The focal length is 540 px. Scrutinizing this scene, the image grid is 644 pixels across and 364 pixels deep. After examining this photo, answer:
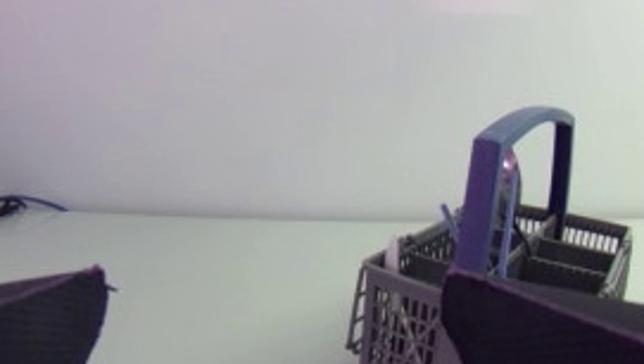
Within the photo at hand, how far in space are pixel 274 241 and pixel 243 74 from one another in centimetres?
24.5

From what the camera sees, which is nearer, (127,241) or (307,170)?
(127,241)

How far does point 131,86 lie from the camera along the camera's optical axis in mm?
756

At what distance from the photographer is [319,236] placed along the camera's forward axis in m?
0.737

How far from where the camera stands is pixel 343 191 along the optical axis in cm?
81.2

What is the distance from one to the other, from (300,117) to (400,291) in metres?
0.492

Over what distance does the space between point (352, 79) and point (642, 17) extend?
20.72 inches

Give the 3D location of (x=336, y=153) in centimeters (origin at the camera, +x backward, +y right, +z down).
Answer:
(-79.9, 2.1, -4.2)

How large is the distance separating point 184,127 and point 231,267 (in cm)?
25.9

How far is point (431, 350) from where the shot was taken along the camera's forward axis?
31.4 centimetres

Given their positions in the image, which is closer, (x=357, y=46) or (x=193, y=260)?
(x=193, y=260)

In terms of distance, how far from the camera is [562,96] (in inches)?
31.53

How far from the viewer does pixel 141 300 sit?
20.29 inches

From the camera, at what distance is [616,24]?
0.779 m

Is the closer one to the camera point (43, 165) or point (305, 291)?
point (305, 291)

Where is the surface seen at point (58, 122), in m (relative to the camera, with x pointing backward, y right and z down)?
(-0.759, -0.406, -0.090)

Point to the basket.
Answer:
(452, 339)

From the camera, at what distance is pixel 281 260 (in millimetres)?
645
